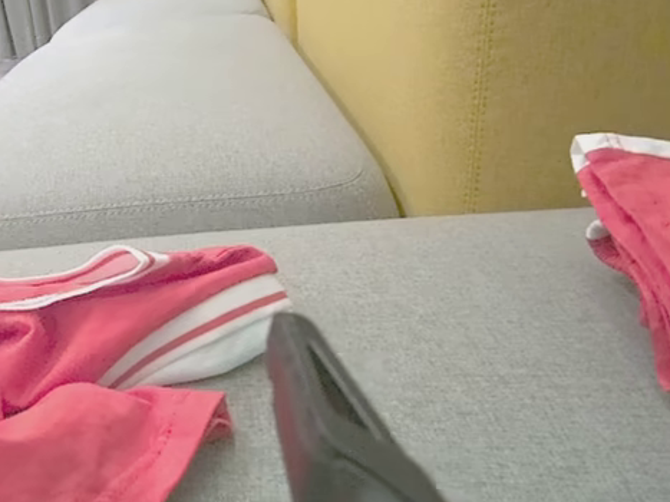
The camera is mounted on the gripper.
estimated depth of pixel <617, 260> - 38 cm
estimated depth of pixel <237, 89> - 89 cm
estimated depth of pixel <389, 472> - 8 cm
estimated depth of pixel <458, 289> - 38 cm
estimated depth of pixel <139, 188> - 64 cm
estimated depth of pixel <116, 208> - 63 cm
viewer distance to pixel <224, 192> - 65 cm
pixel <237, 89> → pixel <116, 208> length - 32 cm
